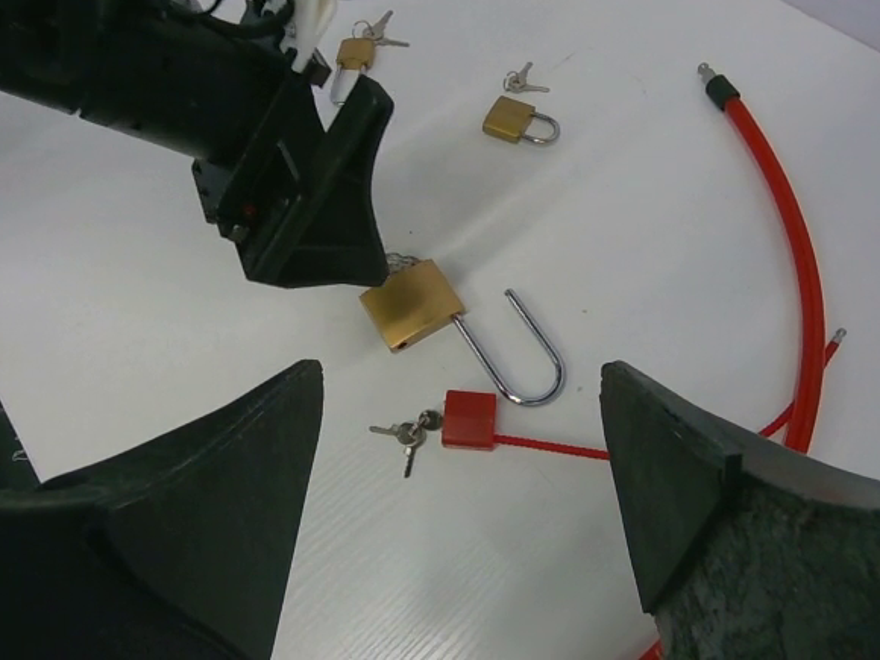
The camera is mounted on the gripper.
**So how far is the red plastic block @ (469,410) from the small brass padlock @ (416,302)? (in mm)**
~83 mm

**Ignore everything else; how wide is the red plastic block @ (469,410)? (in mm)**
~31 mm

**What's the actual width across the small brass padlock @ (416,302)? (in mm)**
~56 mm

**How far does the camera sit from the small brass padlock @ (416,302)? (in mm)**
~394 mm

